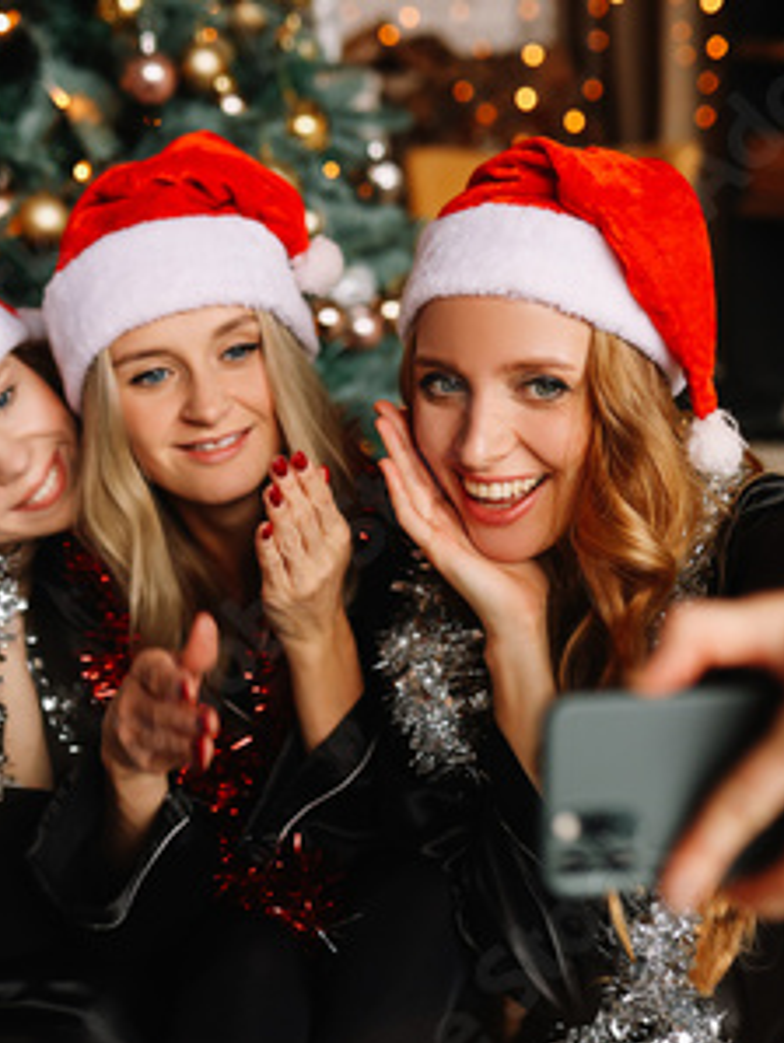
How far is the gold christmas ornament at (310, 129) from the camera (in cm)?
206.4
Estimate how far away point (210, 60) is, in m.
1.96
